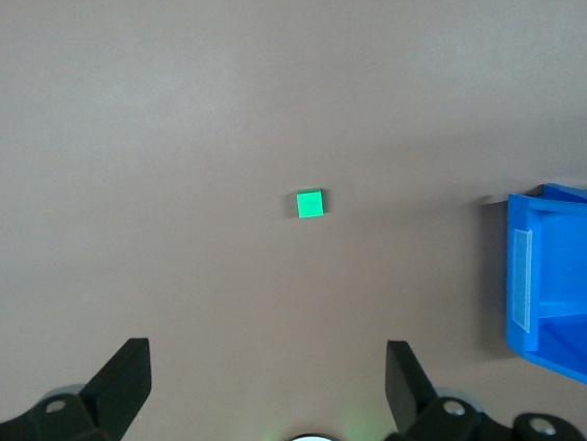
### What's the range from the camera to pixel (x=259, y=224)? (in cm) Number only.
61.4

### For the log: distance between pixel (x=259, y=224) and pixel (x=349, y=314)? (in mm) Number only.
205

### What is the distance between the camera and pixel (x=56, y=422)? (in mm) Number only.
99

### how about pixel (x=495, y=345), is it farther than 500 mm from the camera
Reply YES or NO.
YES

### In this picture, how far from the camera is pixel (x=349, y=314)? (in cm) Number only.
64.6

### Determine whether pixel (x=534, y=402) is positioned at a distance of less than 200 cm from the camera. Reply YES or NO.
YES

